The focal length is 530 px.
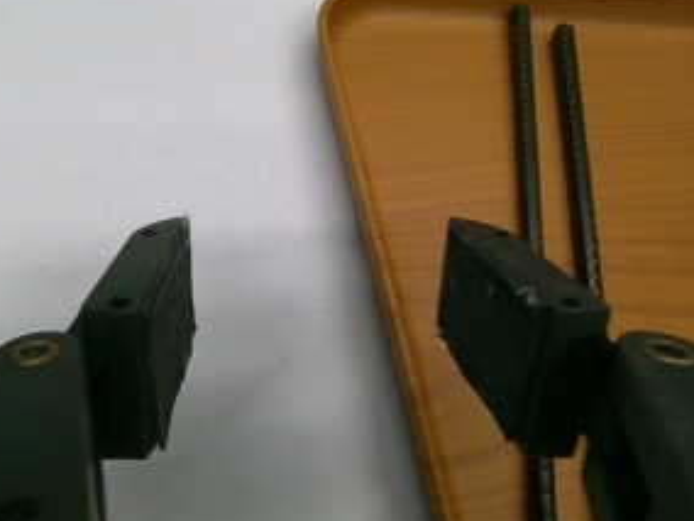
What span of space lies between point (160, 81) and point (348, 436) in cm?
11.9

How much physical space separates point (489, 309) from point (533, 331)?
0.011 meters

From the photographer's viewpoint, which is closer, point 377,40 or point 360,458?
point 360,458

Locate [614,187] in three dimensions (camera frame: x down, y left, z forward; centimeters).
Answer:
(-2.4, -8.5, 18.2)

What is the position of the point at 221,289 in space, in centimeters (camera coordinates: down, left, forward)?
(0.8, 3.3, 13.4)

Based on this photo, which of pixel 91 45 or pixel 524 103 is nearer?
pixel 91 45

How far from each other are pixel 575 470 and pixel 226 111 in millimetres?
136

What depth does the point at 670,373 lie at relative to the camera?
0.236 ft

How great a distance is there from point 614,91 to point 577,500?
0.148 metres

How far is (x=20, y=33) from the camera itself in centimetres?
15.5

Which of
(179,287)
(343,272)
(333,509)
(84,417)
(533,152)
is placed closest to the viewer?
(84,417)

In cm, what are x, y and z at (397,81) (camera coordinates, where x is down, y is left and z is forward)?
(-6.0, -1.6, 18.1)

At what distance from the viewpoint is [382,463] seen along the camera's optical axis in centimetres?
12.6

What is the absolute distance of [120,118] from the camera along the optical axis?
0.490 ft

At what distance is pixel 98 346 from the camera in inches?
2.78

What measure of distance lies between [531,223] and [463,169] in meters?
0.025

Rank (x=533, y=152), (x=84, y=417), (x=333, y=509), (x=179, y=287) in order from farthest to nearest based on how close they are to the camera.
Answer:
(x=533, y=152), (x=333, y=509), (x=179, y=287), (x=84, y=417)

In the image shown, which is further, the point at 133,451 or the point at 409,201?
the point at 409,201

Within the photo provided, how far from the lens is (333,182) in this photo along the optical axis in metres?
0.161

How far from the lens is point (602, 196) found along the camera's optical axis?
7.02 inches

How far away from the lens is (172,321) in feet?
0.275

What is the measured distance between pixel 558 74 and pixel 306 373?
0.479 feet

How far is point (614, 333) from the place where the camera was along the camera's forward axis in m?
0.153
